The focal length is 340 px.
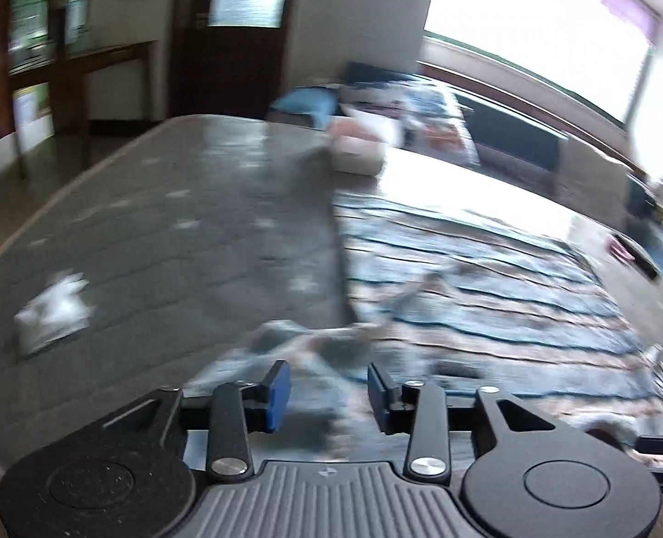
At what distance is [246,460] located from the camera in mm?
60

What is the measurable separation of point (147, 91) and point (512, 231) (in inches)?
97.16

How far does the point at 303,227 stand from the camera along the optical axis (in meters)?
0.369

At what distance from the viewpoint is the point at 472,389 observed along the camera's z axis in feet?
0.765

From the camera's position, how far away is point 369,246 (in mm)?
364

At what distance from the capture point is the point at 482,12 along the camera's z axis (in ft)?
6.213

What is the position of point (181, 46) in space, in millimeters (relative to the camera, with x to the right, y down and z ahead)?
(-1021, -1551, 1816)

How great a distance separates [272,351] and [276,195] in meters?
0.239

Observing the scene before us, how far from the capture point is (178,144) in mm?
502

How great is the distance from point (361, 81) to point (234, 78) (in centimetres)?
89.8

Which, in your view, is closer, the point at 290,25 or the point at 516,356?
the point at 516,356

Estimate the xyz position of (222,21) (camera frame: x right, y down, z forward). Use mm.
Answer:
(-765, -1774, 1864)

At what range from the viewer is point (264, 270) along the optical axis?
308 millimetres

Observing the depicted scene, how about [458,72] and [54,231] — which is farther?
[458,72]

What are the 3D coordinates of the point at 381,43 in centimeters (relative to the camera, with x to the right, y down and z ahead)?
(29.1, -131.3, 164.8)

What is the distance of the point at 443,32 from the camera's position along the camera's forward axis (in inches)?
81.57

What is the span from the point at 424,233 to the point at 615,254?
494 millimetres

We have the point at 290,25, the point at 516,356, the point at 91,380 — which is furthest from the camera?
the point at 290,25

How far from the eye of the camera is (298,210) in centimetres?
39.6

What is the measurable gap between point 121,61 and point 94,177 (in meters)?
1.890

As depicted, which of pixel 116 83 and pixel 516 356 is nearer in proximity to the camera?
pixel 516 356

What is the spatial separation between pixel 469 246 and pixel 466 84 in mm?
2032

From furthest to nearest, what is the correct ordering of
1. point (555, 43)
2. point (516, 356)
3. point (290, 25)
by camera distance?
point (555, 43)
point (290, 25)
point (516, 356)
